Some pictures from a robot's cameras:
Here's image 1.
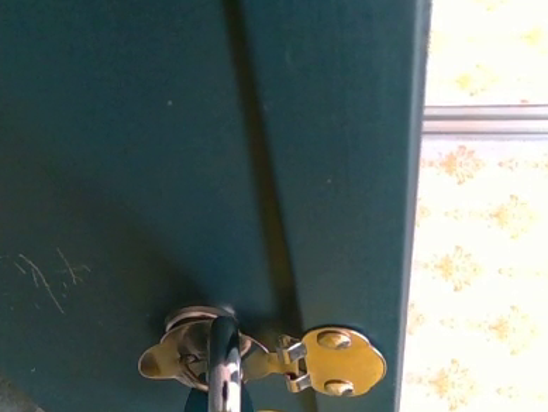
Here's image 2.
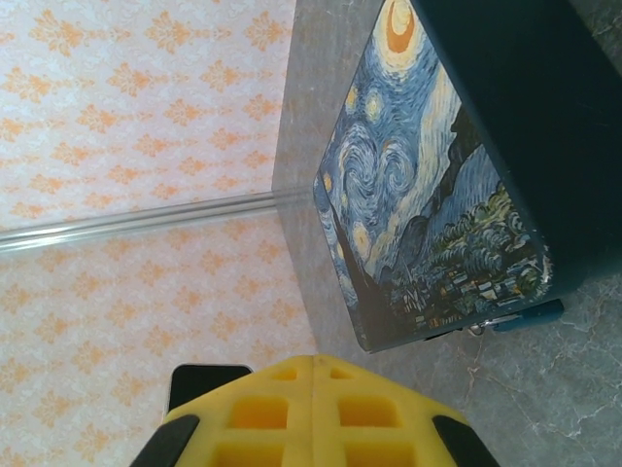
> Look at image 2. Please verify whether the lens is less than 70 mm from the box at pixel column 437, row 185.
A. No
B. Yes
A.
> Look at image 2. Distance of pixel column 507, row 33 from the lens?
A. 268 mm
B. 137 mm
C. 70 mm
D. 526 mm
B.
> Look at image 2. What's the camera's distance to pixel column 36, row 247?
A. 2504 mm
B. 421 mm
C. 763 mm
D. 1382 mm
C.
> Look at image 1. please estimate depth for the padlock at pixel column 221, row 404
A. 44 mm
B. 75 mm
B.
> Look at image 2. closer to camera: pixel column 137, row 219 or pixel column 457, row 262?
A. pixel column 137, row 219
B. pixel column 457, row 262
B.
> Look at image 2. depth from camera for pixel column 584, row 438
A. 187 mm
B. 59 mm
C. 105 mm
A.
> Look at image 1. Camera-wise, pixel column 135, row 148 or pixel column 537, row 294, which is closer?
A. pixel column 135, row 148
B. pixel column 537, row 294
A.
